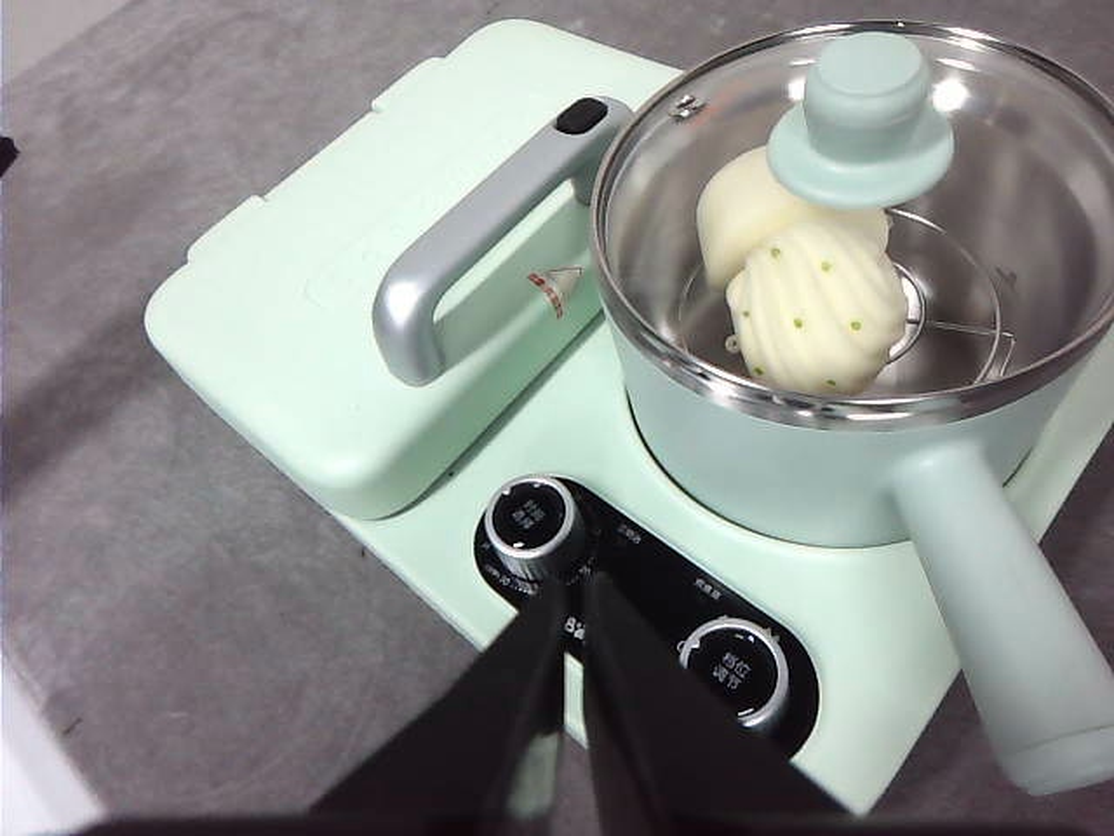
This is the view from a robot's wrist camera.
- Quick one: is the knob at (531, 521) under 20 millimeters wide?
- no
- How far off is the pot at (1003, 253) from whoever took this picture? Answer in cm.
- 27.1 centimeters
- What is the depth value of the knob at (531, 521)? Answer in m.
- 0.274 meters
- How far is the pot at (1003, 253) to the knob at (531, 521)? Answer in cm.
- 18.7 centimeters
